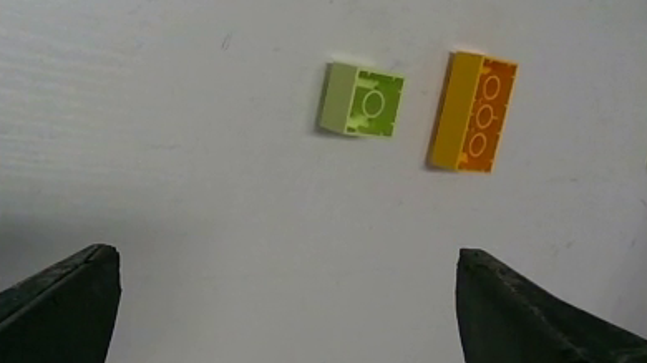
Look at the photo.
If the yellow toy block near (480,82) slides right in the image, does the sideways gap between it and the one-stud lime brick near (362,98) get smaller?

no

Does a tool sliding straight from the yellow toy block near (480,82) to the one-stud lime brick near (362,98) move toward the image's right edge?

no

